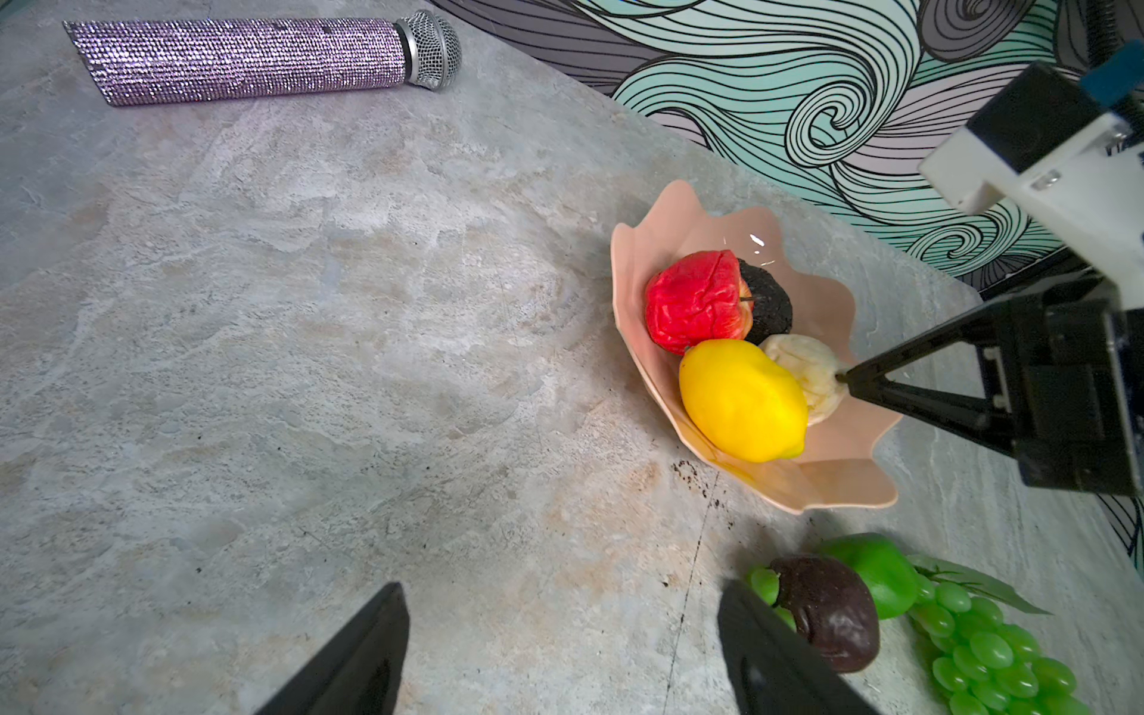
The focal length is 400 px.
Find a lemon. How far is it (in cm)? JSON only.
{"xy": [745, 400], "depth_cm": 24.2}
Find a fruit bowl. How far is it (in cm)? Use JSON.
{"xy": [836, 475], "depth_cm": 27.6}
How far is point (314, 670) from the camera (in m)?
0.07
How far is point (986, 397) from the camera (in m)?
0.18
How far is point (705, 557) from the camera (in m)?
0.26
